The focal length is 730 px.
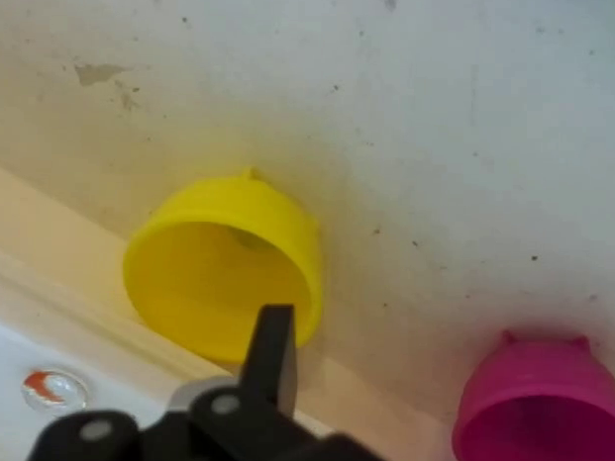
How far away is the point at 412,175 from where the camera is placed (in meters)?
0.216

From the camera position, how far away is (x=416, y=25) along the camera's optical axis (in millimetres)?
187

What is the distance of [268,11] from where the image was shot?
19.2 cm

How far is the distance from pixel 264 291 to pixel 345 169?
0.156 feet

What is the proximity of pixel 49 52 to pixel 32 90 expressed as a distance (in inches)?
0.60

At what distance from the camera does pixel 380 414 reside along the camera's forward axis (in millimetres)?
282

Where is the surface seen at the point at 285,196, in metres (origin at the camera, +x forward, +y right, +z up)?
(0.228, -0.007, 0.011)

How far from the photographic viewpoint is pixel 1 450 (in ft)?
0.702

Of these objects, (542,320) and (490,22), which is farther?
(542,320)

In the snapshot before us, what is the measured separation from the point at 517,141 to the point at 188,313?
112 mm

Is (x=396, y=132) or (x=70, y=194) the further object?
(x=70, y=194)

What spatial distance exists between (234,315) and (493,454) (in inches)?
3.95

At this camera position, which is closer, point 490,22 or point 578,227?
point 490,22

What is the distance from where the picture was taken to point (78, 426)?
10.9 centimetres

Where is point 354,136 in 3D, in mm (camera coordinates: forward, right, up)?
(212, 14, 28)

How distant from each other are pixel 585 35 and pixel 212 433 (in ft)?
0.447

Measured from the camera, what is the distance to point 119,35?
0.672 ft

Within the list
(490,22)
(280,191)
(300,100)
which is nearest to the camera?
(490,22)

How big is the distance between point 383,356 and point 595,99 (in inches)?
4.83

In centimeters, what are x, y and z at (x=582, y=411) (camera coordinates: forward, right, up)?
(24.2, 9.4, -6.2)

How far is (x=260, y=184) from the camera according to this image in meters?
0.219

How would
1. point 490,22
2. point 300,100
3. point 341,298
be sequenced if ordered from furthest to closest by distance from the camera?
1. point 341,298
2. point 300,100
3. point 490,22

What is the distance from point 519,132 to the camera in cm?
20.1
